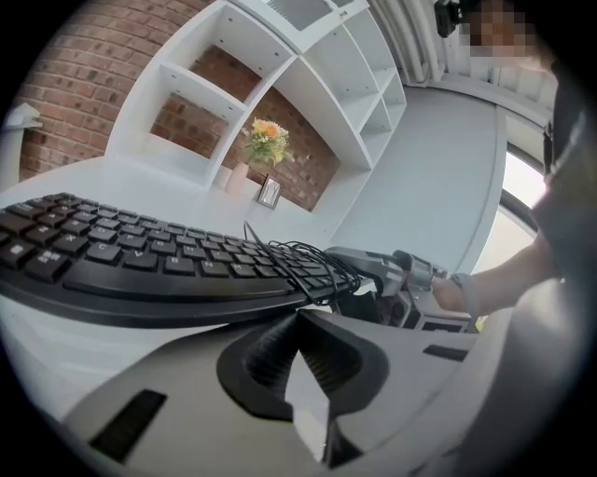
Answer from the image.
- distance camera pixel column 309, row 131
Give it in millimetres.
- Pixel column 309, row 131 sits about 717 mm away.
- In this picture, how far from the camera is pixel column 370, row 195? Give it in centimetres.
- It's 99.1 cm away.
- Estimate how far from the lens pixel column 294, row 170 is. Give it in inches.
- The depth is 32.2 in.
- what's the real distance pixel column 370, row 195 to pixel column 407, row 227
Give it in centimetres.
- Straight line: 36.9 cm.
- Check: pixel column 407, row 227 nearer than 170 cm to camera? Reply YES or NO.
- YES
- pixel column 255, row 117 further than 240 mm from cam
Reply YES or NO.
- YES
